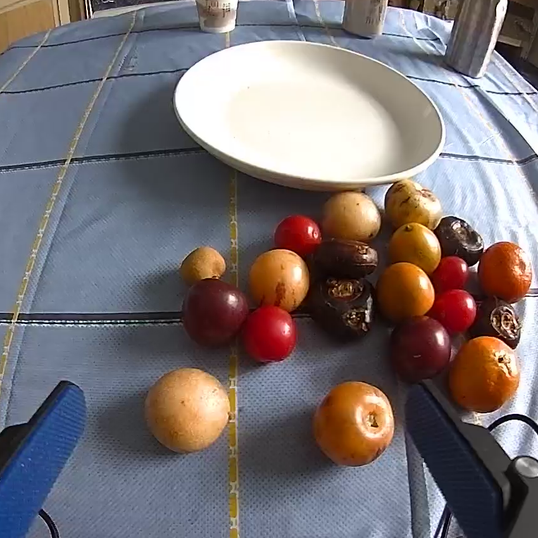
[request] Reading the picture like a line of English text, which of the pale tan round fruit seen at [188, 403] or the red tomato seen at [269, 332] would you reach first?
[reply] the pale tan round fruit
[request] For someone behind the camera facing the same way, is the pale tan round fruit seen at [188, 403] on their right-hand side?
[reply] no
